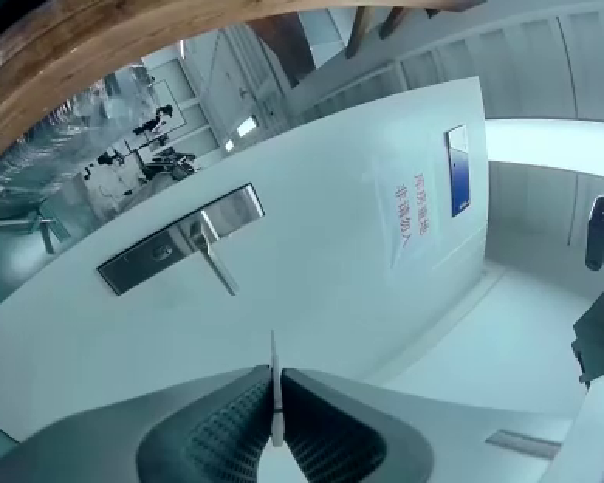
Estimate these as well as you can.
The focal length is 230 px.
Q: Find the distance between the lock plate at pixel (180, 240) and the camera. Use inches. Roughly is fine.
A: Roughly 15 in from the viewpoint.
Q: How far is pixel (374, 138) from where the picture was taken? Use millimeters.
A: The camera is 506 mm from pixel (374, 138).
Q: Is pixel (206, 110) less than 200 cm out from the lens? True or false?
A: false
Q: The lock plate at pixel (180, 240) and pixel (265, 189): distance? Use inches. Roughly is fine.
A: approx 7 in
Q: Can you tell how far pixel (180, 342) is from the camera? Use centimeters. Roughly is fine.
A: That's 45 cm.
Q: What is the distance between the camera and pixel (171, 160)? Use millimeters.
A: It's 3377 mm away.
